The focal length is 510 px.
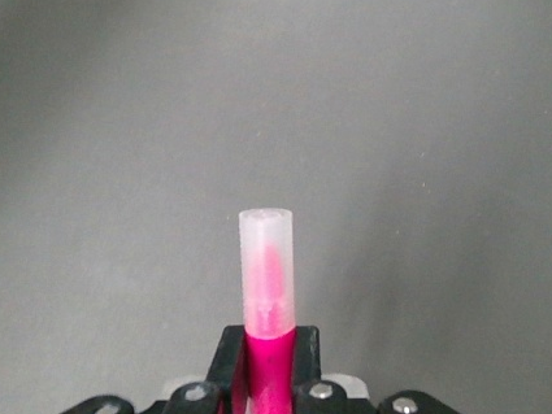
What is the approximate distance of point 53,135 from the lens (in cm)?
44.7

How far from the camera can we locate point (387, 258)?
44.2 centimetres

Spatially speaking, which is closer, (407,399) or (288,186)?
(407,399)

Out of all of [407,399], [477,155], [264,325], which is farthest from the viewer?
[477,155]

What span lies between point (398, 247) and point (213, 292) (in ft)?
0.54

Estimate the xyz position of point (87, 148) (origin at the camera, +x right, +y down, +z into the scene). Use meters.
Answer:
(-0.164, -0.051, 0.446)

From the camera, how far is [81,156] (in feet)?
1.46

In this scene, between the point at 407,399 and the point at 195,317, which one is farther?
the point at 195,317

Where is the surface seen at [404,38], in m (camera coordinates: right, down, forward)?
(0.124, -0.163, 0.475)

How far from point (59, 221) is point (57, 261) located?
0.111 feet

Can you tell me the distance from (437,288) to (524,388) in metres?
0.11

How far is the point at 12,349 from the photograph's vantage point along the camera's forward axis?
419 millimetres

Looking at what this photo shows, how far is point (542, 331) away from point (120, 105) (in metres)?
0.43

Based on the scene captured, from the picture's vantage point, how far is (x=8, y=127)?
0.45 meters

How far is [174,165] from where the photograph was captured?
0.45 meters

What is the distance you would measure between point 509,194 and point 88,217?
1.238 feet

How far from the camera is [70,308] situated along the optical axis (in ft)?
1.40

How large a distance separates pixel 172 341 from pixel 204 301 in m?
0.04

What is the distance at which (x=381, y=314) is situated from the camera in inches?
17.12

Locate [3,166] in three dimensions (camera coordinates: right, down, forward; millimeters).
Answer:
(-233, -35, 441)

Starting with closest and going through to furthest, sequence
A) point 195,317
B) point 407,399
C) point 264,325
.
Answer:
point 407,399
point 264,325
point 195,317

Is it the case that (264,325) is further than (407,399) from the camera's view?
Yes

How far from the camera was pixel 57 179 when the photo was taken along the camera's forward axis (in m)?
0.44
